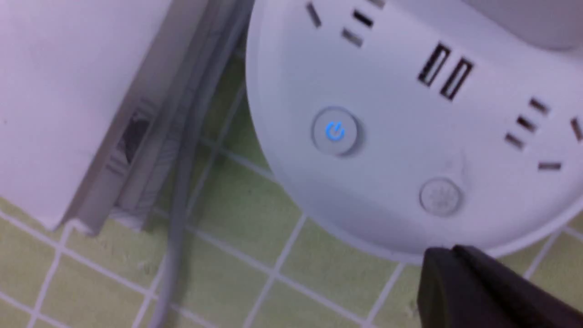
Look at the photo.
* **depth of pixel [133, 208]:** 0.181 m
* **more distant: pixel [478, 147] or pixel [3, 300]:** Pixel [3, 300]
* **pixel [538, 228] camera depth:** 0.147 m
* **pixel [506, 27] camera distance:** 0.129 m
* **pixel [268, 53] depth:** 0.141 m
